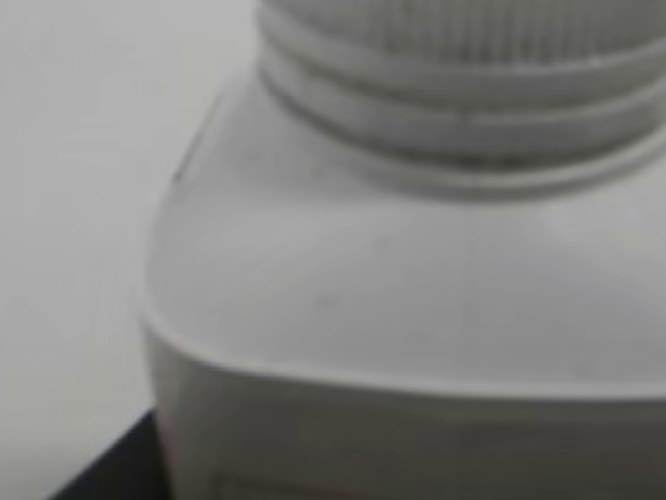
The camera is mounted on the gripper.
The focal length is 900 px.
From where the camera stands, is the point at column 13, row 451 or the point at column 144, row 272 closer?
the point at column 13, row 451
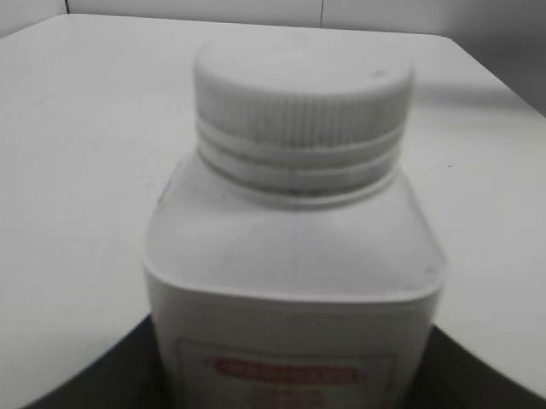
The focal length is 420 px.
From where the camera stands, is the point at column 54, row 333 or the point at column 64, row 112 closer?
the point at column 54, row 333
